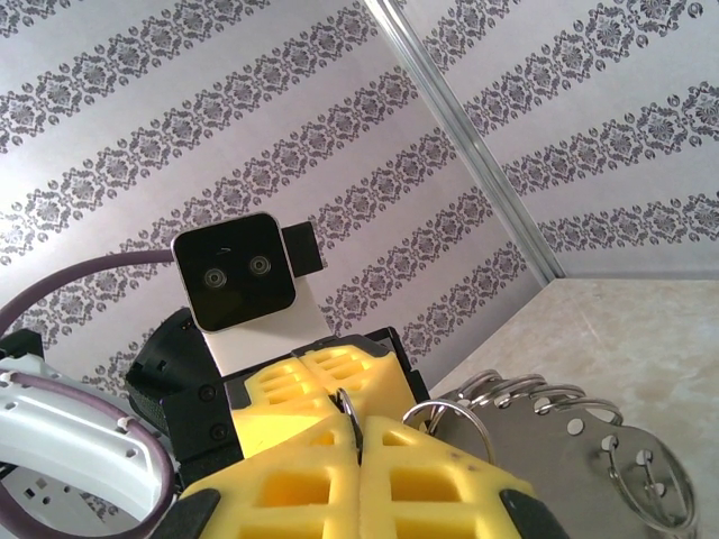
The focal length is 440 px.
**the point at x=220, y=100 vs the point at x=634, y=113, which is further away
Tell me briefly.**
The point at x=220, y=100 is the farther one.

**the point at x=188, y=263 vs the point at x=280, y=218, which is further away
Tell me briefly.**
The point at x=280, y=218 is the farther one.

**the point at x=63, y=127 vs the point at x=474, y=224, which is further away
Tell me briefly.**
The point at x=474, y=224 is the farther one.

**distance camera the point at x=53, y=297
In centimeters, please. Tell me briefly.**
67.5 cm or so.

